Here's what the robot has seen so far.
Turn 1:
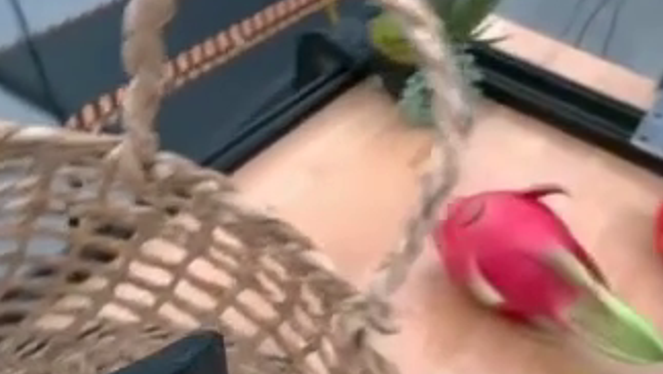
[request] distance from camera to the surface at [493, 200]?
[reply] 18.7 in from the camera.
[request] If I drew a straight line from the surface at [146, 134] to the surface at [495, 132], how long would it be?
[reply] Roughly 19.2 in.
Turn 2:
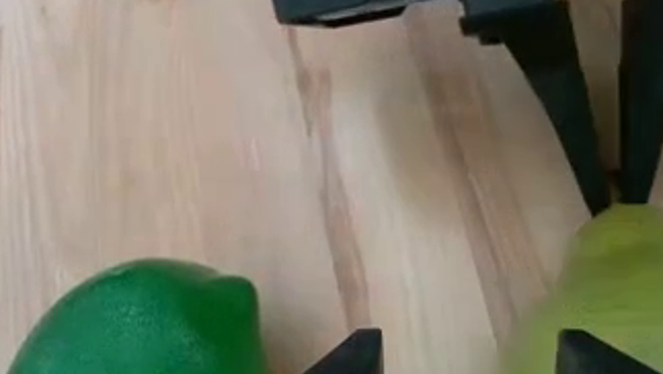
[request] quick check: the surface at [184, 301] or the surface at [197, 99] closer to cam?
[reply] The surface at [184, 301] sits closer.
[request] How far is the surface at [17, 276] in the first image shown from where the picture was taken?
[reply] Estimated at 15.1 in.
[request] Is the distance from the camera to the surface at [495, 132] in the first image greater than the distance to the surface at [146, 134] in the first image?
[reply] Yep
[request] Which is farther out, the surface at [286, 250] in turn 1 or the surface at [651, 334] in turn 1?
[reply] Looks like the surface at [651, 334] in turn 1.
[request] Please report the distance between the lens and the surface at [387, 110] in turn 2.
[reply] Its depth is about 10.0 in.
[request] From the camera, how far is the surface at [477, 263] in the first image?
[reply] It's 18.2 in away.
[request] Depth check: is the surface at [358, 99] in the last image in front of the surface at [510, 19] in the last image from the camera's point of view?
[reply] Nope
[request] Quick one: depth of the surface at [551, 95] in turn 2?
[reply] Close to 7.7 in.
